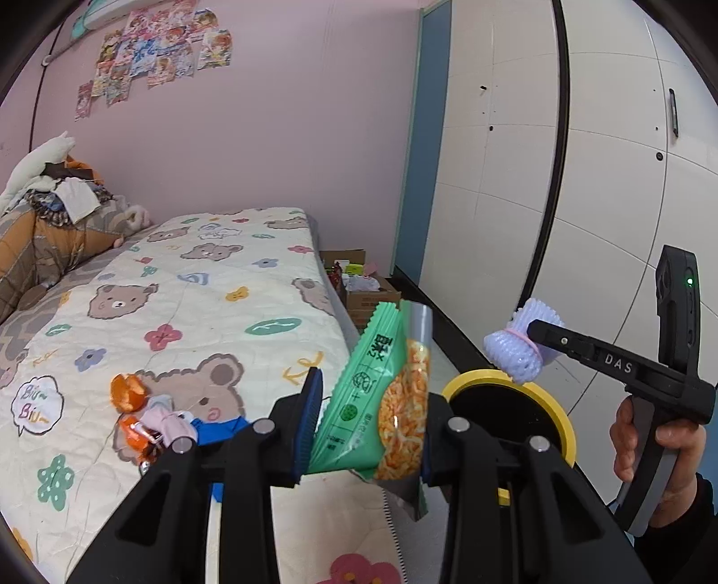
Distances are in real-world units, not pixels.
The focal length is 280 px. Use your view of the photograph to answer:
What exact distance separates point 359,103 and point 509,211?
114.4 centimetres

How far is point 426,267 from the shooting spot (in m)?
1.536

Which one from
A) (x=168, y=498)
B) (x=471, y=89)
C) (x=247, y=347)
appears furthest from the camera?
(x=471, y=89)

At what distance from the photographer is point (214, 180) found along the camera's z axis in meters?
1.369

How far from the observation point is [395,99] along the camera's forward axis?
138.0cm

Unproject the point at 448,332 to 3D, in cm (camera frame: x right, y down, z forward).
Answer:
(45.5, 13.9, 135.9)

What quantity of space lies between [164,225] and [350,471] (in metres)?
1.538

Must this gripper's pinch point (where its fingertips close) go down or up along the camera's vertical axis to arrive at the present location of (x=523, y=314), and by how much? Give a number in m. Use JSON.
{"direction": "up", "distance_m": 0.027}

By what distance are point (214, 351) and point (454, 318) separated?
3.742 feet

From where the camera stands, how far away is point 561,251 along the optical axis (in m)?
0.691

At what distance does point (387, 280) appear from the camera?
2.028 metres

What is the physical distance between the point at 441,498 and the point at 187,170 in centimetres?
184.8

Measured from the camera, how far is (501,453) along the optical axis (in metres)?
0.064

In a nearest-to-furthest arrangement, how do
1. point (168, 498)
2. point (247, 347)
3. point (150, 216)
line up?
point (168, 498) < point (247, 347) < point (150, 216)

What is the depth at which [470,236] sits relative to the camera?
112.7cm

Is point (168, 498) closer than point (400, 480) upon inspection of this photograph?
Yes

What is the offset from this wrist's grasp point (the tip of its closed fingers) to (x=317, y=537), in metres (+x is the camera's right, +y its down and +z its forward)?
(-0.040, 0.184, 0.059)

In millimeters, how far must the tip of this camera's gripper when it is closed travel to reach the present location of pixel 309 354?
320

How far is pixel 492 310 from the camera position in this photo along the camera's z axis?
1038 mm

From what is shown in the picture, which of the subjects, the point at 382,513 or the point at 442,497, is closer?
the point at 382,513

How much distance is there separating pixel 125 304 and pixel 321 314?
0.519 metres

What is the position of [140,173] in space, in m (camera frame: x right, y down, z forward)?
(-1.362, -0.823, 1.158)

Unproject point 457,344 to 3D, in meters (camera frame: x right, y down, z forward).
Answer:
(0.481, 0.189, 1.278)

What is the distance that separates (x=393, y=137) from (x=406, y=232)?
644 millimetres

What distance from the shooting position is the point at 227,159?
133.2 centimetres

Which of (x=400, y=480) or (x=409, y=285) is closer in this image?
(x=400, y=480)

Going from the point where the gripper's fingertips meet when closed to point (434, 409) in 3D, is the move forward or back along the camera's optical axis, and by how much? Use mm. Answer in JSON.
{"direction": "back", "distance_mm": 44}
